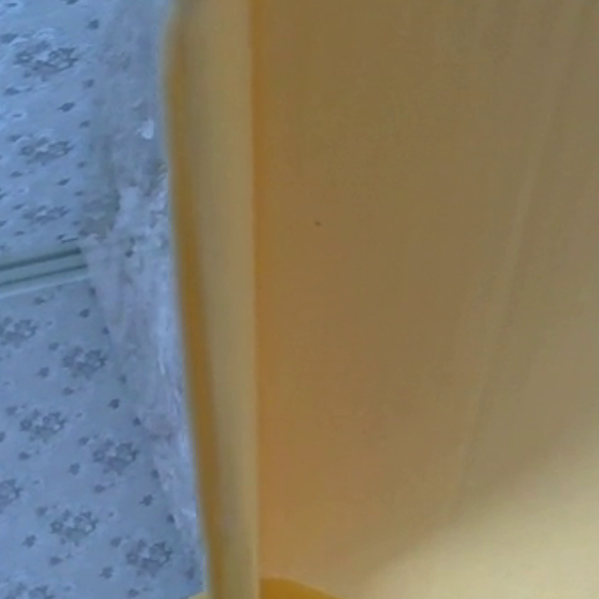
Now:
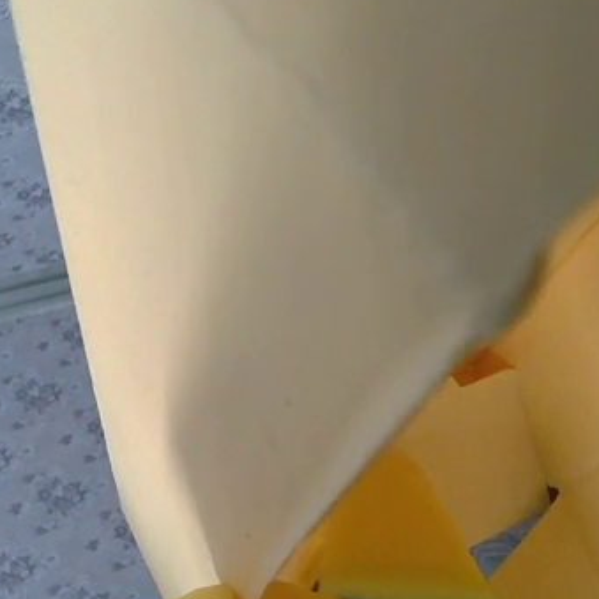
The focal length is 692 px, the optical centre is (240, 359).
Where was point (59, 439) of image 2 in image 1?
[66, 468]
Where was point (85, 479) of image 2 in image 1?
[95, 509]
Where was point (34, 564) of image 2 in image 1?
[52, 595]
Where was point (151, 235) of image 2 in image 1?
out of view
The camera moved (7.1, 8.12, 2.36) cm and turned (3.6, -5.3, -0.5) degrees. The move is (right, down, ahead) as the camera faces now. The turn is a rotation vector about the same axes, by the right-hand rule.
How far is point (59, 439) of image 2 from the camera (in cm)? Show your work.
Match in image 1: (66, 468)
Lens distortion: small
Without the rotation = (66, 468) rotated by (-3.6, 5.3, 0.5) degrees = (130, 509)
Shift in x = 130 - 59 = 71 px
Pixels from centre = 130 - 240 = -110 px
Depth = (focal length * move right - pixels from centre * move ahead) / shift = (692 * 7.1 - (-110) * 2.36) / 71 = (4913.2 - (-259.6)) / 71 = 5172.8 / 71 = 72.9 cm
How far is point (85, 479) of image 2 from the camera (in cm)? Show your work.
Match in image 1: (95, 509)
Lens distortion: small
Without the rotation = (95, 509) rotated by (-3.6, 5.3, 0.5) degrees = (158, 552)
Shift in x = 158 - 85 = 73 px
Pixels from centre = 158 - 240 = -82 px
Depth = (focal length * move right - pixels from centre * move ahead) / shift = (692 * 7.1 - (-82) * 2.36) / 73 = (4913.2 - (-193.52)) / 73 = 5106.72 / 73 = 70.0 cm
